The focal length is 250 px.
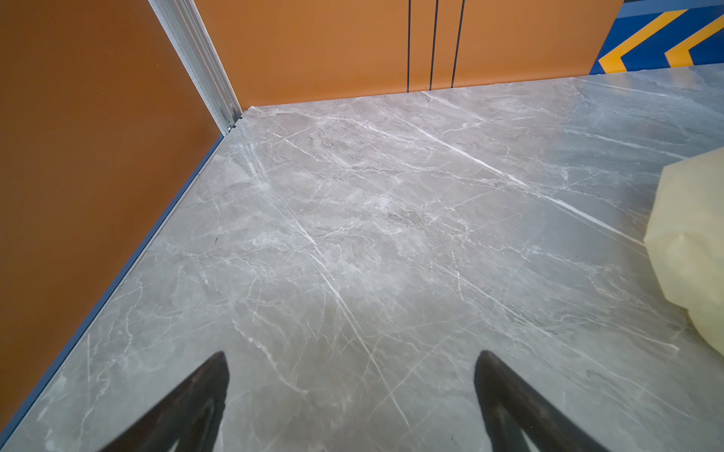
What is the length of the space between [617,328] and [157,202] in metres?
0.473

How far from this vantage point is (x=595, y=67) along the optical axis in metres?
0.389

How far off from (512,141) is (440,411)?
0.909ft

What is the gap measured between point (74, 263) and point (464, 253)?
37.1 cm

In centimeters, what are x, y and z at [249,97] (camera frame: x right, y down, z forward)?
(-19.7, -21.9, 48.0)

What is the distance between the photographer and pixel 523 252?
0.684 ft

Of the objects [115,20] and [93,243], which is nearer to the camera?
[93,243]

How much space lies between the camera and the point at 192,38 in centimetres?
39.5

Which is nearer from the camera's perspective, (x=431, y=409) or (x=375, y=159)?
(x=431, y=409)

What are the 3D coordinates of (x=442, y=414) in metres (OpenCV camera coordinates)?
(0.053, 0.108, 0.151)

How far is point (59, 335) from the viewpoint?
0.231 m

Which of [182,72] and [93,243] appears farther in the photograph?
[182,72]

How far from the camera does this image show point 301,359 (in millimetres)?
183

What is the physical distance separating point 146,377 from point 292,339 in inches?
4.42

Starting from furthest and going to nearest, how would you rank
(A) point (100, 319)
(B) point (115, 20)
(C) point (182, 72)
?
(C) point (182, 72)
(B) point (115, 20)
(A) point (100, 319)

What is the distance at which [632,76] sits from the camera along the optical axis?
0.346 m

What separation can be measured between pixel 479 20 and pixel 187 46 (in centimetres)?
44.1

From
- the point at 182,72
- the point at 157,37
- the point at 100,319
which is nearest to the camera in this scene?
the point at 100,319

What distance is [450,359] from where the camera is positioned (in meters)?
0.169

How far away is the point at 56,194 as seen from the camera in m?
0.243

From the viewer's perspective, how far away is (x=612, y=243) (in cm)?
20.2

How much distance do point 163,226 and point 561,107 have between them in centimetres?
50.8

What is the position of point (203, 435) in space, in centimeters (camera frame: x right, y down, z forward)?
(-4.6, 6.1, 7.7)
